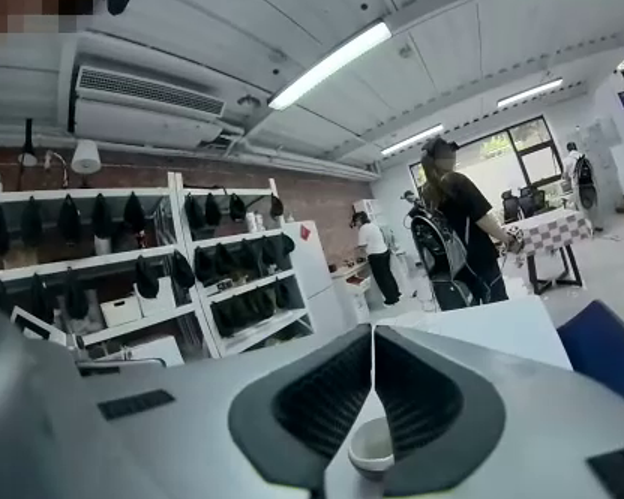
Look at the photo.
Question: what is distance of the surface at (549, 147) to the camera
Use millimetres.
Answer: Looks like 2672 mm.

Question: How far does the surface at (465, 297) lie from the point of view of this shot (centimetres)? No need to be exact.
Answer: Depth: 114 cm.

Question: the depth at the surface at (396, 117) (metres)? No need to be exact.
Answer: The depth is 3.47 m.

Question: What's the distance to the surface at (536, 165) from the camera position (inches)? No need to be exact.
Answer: The camera is 117 in from the surface at (536, 165).

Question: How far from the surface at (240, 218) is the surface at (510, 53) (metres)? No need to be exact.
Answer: About 4.09 m.

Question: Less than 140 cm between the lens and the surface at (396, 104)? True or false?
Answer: False

